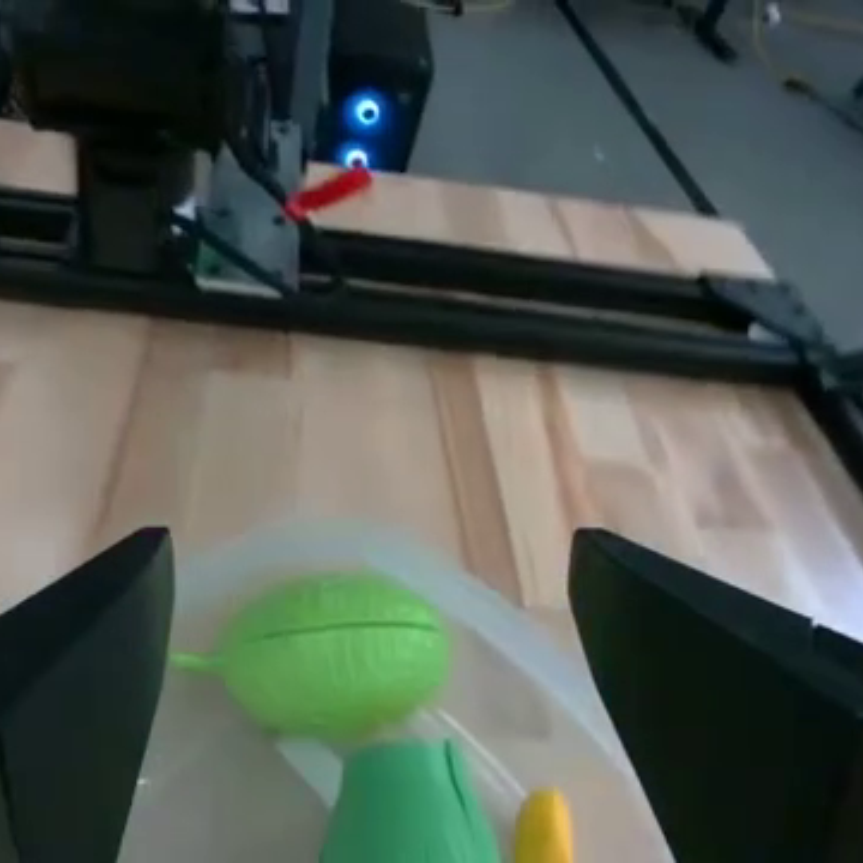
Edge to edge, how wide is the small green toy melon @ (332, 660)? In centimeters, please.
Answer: 5
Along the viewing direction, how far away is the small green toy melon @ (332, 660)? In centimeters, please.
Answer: 21
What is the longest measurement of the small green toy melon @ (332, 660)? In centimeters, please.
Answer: 6
